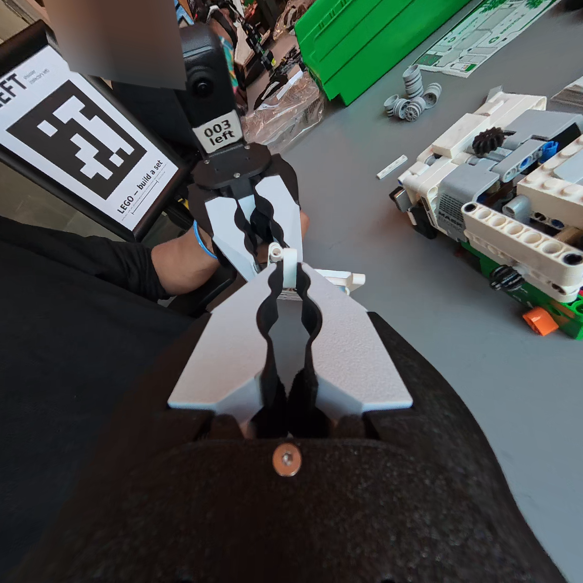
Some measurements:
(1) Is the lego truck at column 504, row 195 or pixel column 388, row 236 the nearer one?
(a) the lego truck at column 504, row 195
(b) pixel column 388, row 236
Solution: a
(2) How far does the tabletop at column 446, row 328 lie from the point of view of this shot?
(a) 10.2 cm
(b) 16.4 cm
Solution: b
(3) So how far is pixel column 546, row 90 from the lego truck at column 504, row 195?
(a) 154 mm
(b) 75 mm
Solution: a
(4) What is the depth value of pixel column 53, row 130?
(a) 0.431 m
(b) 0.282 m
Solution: a
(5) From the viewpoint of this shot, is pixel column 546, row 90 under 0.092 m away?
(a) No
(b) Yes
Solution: a
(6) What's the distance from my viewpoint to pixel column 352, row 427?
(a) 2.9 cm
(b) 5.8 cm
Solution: b
